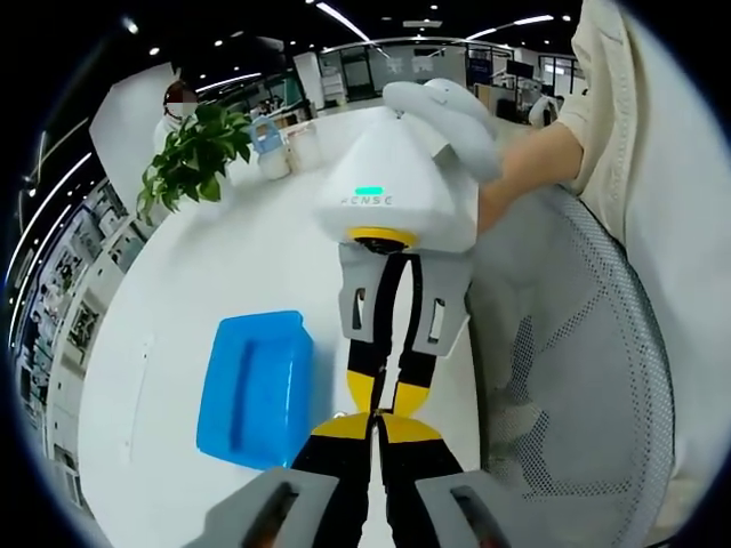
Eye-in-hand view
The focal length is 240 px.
Which is at less depth: the container at (254,388) or the spot at pixel (225,211)?
A: the spot at pixel (225,211)
B: the container at (254,388)
Answer: B
quick check: the spot at pixel (201,353) or the spot at pixel (206,145) closer to cam?
A: the spot at pixel (206,145)
B: the spot at pixel (201,353)
Answer: B
Determine the additional camera distance of the spot at pixel (565,320) over the spot at pixel (322,432).
A: 23.3cm
B: 10.7cm
C: 4.9cm
D: 50.9cm
Answer: B
does the spot at pixel (368,289) sit closer to the lens than the spot at pixel (395,184) does
A: Yes
B: No
Answer: B
If you measured straight from the spot at pixel (368,289) to the container at (254,388) with a ruler, what would you get?
A: 14.3cm
B: 21.2cm
Answer: B
